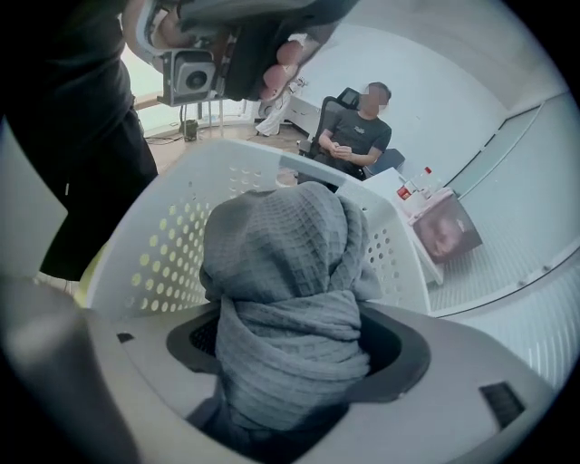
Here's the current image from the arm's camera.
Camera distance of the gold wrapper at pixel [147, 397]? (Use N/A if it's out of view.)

N/A

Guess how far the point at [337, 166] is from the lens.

It's about 90 cm away.

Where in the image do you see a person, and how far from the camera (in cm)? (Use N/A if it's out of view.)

[354, 137], 74 cm

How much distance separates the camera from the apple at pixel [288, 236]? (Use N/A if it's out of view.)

N/A

